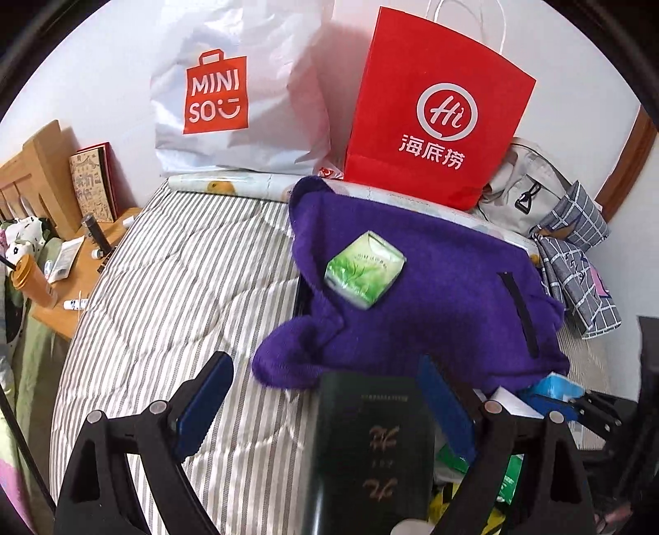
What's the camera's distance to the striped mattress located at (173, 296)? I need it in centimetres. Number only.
22.3

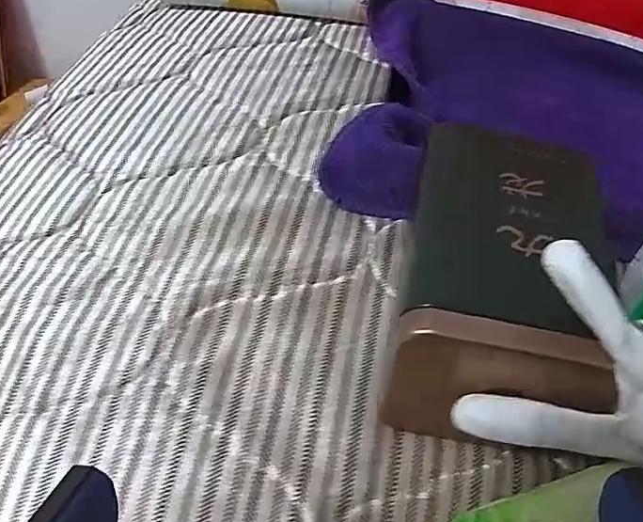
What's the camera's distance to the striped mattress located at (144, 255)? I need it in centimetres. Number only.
27.6

